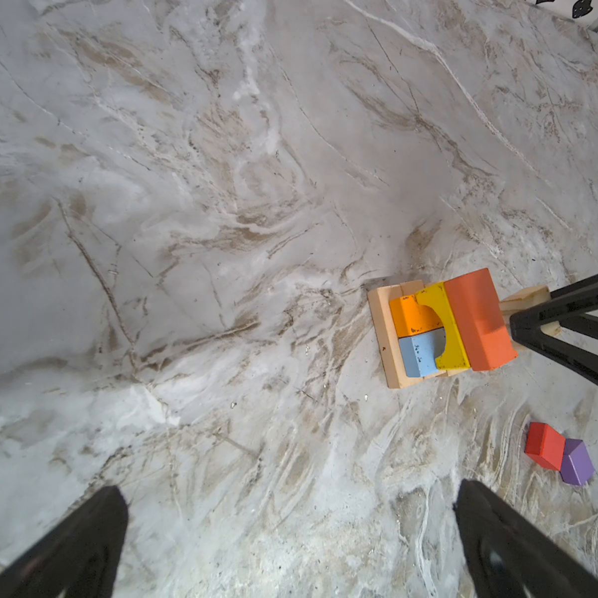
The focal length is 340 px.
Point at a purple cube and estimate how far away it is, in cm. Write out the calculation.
Pixel: (577, 461)
Endpoints: (574, 485), (583, 442)
Apparent size = sqrt((583 - 574)^2 + (485 - 442)^2) = 44 px
Real size: about 4.0 cm
Distance from the camera = focal length * real size / apparent size = 340 * 4.0 / 44 = 30.9 cm
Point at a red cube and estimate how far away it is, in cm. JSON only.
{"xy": [544, 445], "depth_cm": 30.9}
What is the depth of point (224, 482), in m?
0.21
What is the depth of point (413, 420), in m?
0.28
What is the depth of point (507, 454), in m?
0.31
